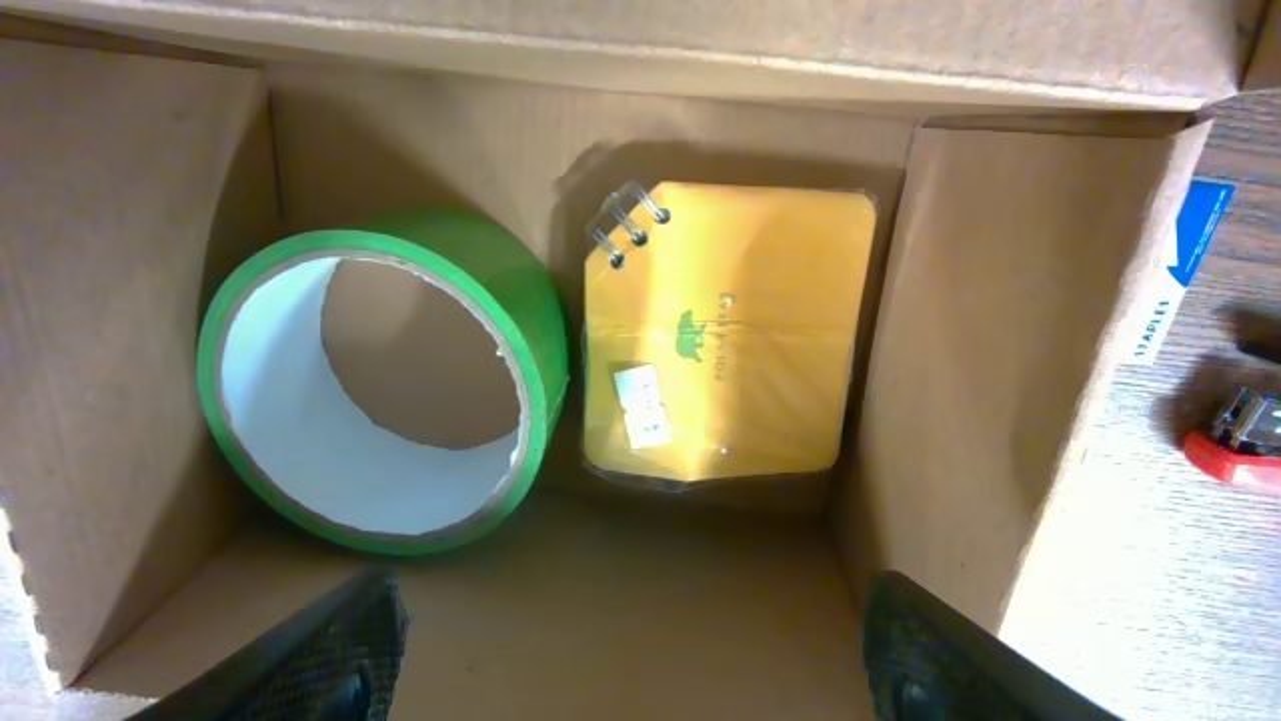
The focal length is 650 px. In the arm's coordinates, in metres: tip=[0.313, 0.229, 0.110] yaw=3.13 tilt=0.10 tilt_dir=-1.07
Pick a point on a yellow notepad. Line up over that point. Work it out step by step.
Yellow notepad: pixel (723, 313)
Spot straight below the gripper: (651, 376)
Gap right in the image ≈ 0.020 m
Gap up in the image ≈ 0.016 m
Image right, in the arm's axes = (cos(yaw), sin(yaw)) = (cos(3.13), sin(3.13)) = (-1.000, 0.012)
Image up, in the arm's axes = (-sin(yaw), cos(yaw)) = (-0.012, -1.000)
Move = gap right × image right + gap up × image up = 0.020 × (-1.000, 0.012) + 0.016 × (-0.012, -1.000) = (-0.020, -0.016) m
Goal = tip + move = (0.313, 0.229) + (-0.020, -0.016) = (0.293, 0.213) m
Length of the move = √((-0.020)² + (-0.016)²) = 0.026 m
Already lined up (within 0.02 m)? 0.026 ≥ 0.02, so no
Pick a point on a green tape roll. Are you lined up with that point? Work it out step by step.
Green tape roll: pixel (389, 493)
Spot straight below the gripper: (651, 376)
Gap right in the image ≈ -0.079 m
Gap up in the image ≈ -0.039 m
Image right, in the arm's axes = (cos(yaw), sin(yaw)) = (cos(3.13), sin(3.13)) = (-1.000, 0.012)
Image up, in the arm's axes = (-sin(yaw), cos(yaw)) = (-0.012, -1.000)
Move = gap right × image right + gap up × image up = -0.079 × (-1.000, 0.012) + (-0.039) × (-0.012, -1.000) = (0.079, 0.038) m
Goal = tip + move = (0.313, 0.229) + (0.079, 0.038) = (0.392, 0.267) m
Length of the move = √(0.079² + 0.038²) = 0.088 m
Lined up (within 0.02 m)? 0.088 ≥ 0.02, so no
